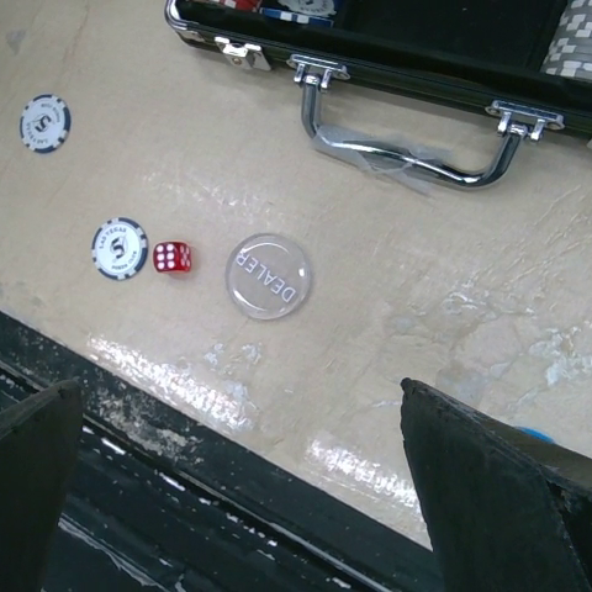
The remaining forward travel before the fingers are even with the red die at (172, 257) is fifteen centimetres.
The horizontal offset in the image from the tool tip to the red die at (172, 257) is four centimetres to the left.
